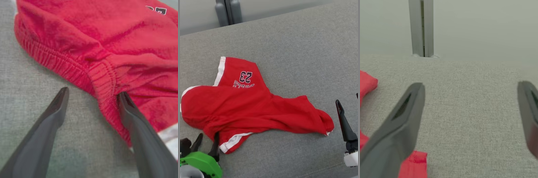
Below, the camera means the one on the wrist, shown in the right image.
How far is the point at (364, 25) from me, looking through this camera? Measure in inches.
I'd estimate 31.0 inches.
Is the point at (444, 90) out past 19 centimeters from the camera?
yes
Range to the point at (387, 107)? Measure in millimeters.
Around 334 millimeters.
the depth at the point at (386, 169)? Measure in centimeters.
Maybe 7.2 centimeters.
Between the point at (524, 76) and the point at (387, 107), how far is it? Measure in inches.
My estimate is 10.0 inches.
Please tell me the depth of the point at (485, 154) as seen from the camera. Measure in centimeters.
27.2 centimeters from the camera.
